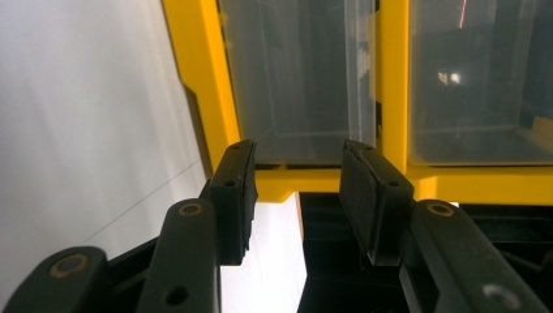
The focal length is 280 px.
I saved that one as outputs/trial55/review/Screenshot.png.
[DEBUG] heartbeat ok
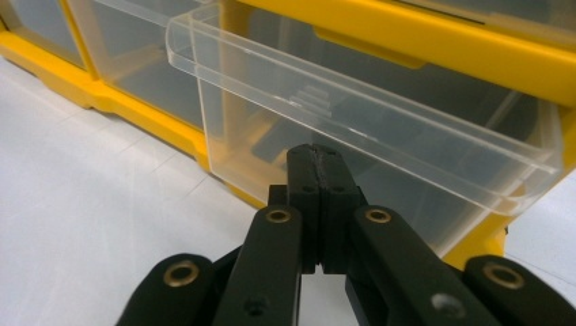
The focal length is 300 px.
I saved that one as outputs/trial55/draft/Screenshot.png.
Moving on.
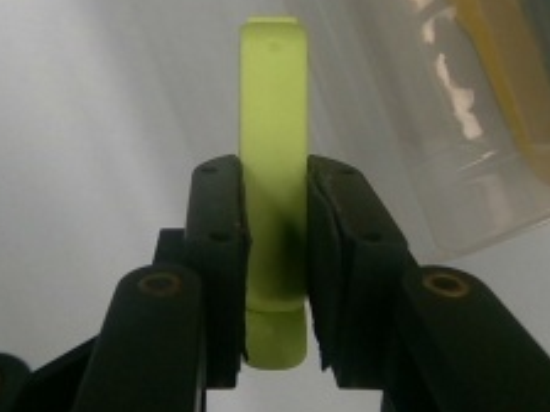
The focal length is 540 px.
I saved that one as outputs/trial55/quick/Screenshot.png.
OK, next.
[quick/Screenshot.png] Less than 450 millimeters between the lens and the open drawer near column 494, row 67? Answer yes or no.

yes

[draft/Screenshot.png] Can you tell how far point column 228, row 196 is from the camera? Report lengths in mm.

180 millimeters, roughly.

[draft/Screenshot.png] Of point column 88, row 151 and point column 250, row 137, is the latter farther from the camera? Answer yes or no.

no

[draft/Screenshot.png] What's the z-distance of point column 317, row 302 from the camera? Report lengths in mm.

Maybe 141 millimeters.

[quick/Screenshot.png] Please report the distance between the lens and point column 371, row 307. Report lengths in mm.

Roughly 78 millimeters from the viewpoint.

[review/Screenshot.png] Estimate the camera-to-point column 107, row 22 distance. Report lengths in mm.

It's roughly 117 millimeters from the lens.

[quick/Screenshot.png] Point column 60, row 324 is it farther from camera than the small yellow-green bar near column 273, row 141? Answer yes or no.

yes

